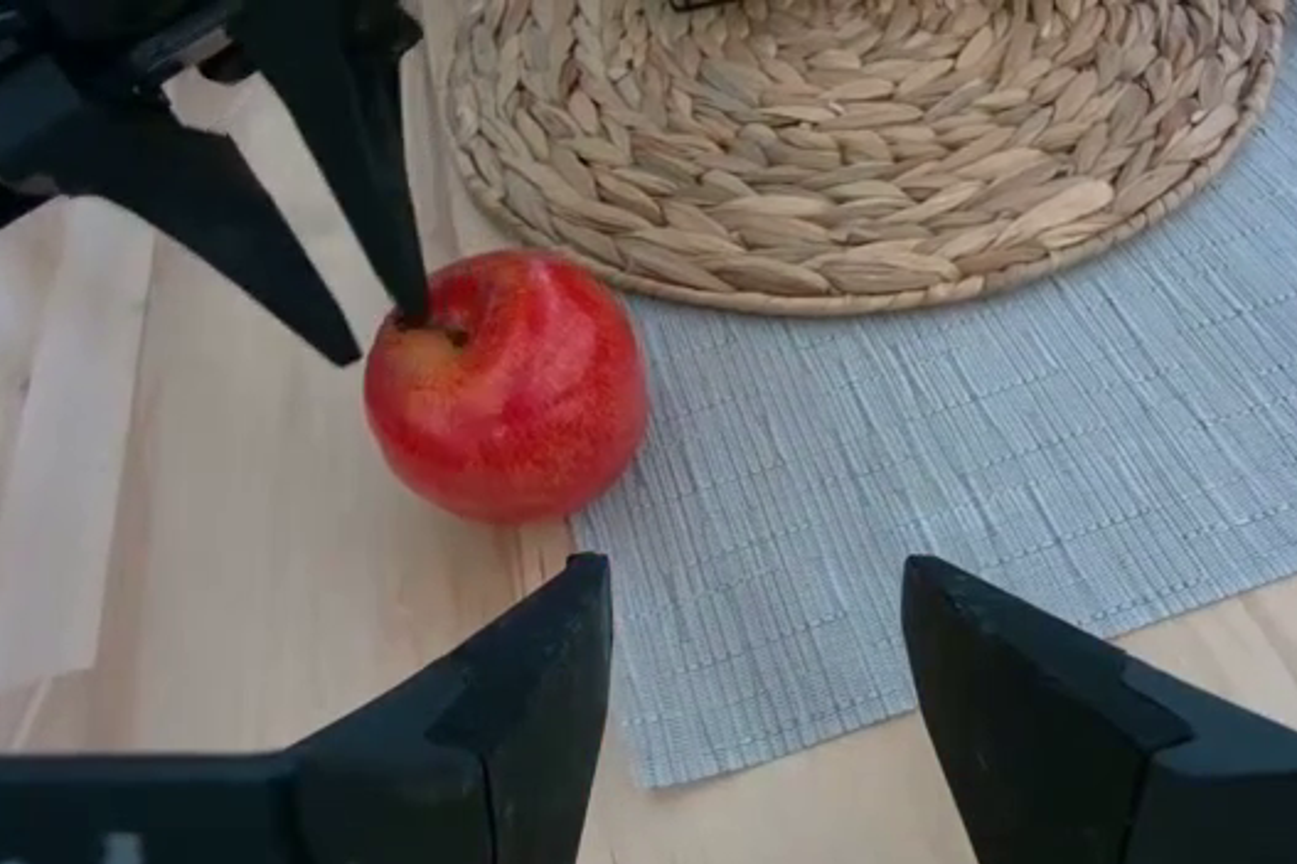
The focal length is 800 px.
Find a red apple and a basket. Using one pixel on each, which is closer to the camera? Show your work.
Red apple: pixel (505, 390), depth ≈ 20.5 cm
Basket: pixel (778, 156), depth ≈ 32.3 cm
Compare the depths: 20.5 < 32.3
Closer: red apple
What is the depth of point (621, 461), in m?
0.228
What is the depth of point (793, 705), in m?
0.221
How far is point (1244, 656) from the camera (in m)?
0.213
